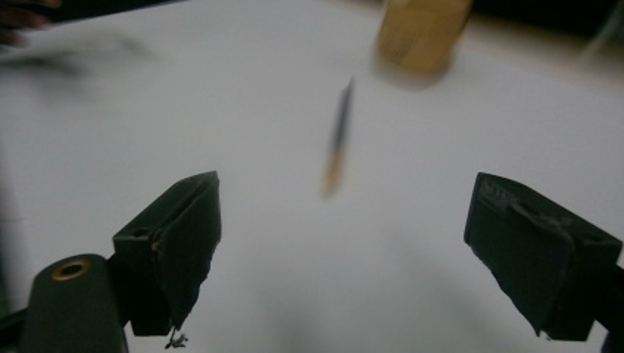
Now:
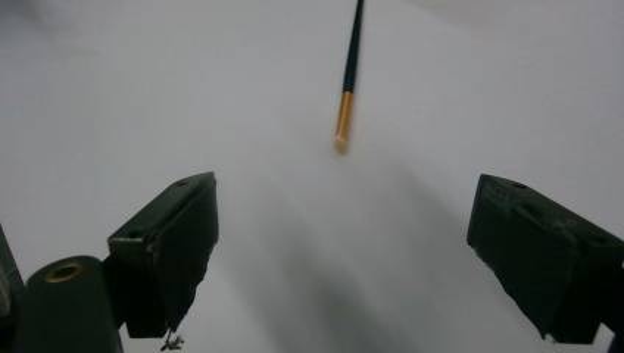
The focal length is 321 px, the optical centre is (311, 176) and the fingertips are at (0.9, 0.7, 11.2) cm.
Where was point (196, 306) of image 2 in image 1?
[199, 305]
